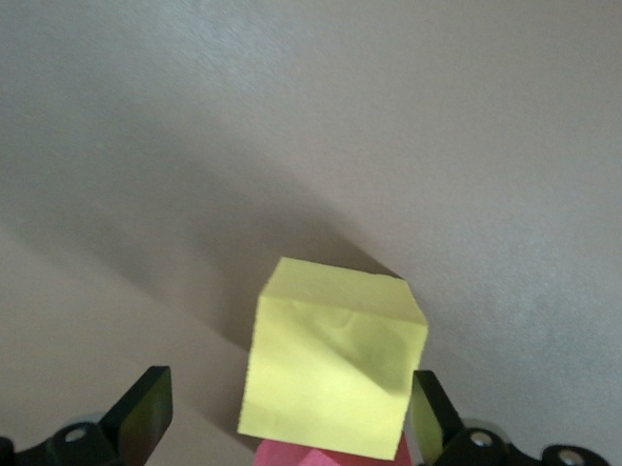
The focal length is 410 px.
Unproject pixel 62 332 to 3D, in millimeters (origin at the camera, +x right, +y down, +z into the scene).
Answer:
(-138, 56, 227)

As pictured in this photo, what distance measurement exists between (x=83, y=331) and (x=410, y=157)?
199 mm

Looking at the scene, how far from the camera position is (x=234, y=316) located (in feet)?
0.714

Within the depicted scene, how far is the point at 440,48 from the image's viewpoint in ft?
0.610

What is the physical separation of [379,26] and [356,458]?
0.193 metres

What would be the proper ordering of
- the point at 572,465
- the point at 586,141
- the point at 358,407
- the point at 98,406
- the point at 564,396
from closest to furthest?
the point at 572,465 < the point at 358,407 < the point at 586,141 < the point at 564,396 < the point at 98,406

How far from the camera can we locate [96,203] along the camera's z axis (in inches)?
8.33

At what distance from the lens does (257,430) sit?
16.3 centimetres

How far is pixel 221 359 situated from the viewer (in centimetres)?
22.3

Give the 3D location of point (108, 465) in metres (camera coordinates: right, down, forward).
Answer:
(-0.043, 0.049, 0.086)

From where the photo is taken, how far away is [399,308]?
0.535 feet

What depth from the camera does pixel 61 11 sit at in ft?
0.640

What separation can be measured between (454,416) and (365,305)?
5.3 cm

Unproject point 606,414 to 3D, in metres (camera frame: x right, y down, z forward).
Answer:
(0.158, 0.098, 0.213)

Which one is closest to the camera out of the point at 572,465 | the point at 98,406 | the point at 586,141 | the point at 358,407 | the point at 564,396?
the point at 572,465

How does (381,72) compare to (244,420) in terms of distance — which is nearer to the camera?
(244,420)

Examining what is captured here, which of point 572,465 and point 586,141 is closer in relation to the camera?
point 572,465

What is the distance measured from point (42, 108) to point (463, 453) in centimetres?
23.3

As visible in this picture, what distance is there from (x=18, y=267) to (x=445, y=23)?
250 millimetres

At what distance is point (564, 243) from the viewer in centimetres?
19.8

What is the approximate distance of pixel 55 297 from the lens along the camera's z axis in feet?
0.732

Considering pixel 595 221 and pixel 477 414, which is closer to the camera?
pixel 595 221

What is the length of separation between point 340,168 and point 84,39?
0.137 metres
